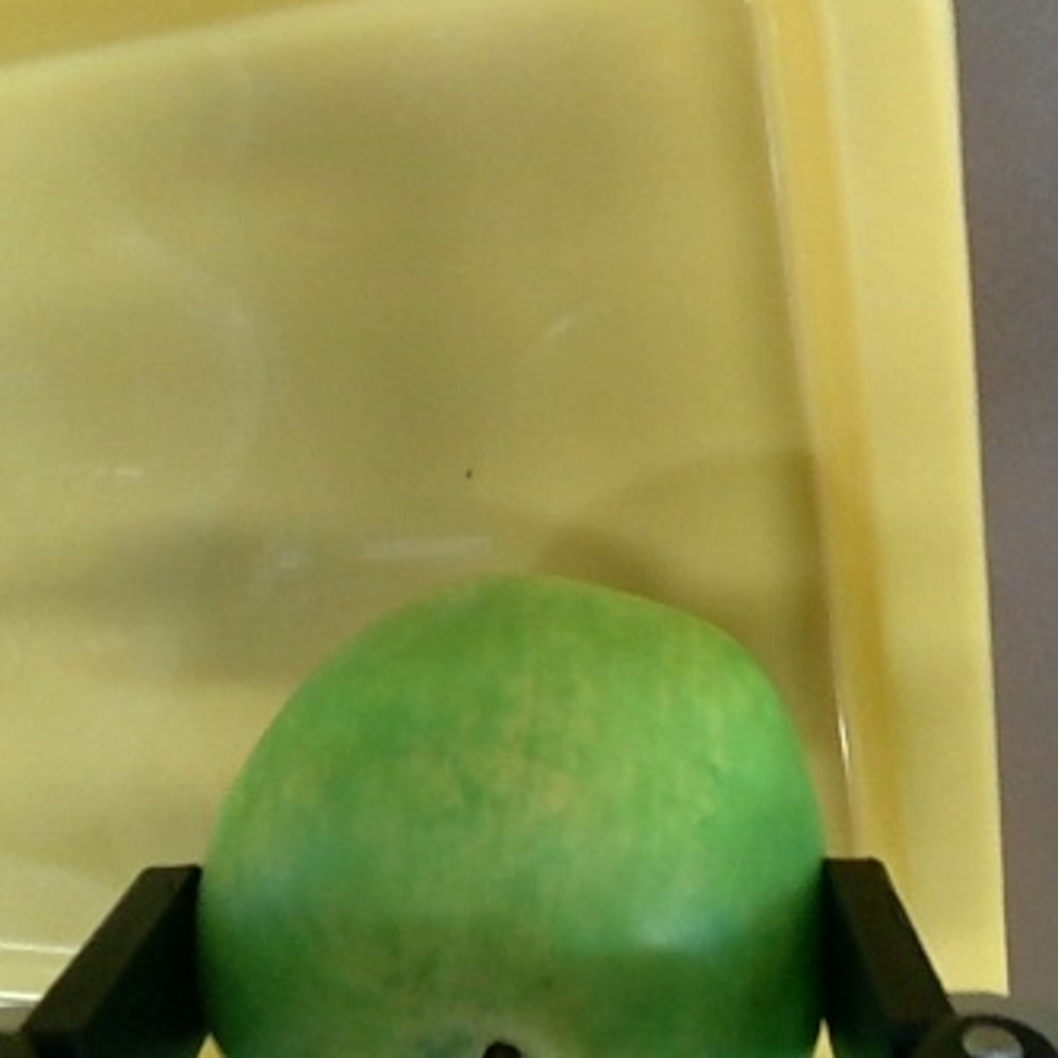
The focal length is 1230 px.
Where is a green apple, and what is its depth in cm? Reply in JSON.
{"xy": [513, 878], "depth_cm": 12.2}
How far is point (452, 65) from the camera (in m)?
0.173
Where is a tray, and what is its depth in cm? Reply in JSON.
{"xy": [138, 255], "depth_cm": 19.9}
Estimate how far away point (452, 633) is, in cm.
14.5
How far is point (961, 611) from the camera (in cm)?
16.3
